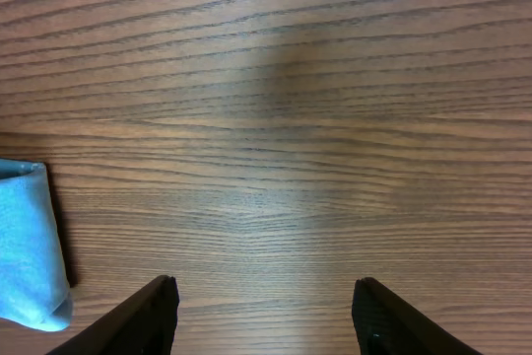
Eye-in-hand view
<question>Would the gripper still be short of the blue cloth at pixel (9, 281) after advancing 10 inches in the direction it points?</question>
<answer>nope</answer>
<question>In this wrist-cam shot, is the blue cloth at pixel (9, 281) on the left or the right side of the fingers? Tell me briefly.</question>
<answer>Left for the blue cloth at pixel (9, 281).</answer>
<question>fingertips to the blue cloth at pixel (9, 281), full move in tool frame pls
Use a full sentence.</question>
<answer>The gripper should go 7.5 inches to the left, 3.9 inches down and 4.3 inches forward.</answer>
